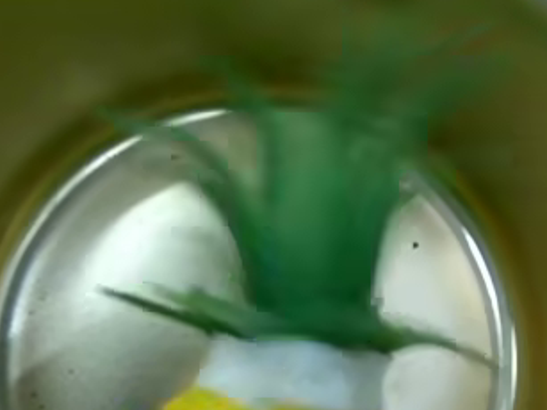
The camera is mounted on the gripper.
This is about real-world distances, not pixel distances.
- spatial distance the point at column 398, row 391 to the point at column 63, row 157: 8.7 centimeters
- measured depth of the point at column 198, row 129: 15.3 centimeters
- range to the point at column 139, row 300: 14.8 centimeters
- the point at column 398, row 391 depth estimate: 14.9 centimeters
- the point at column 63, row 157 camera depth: 14.8 centimeters
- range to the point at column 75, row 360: 14.6 centimeters
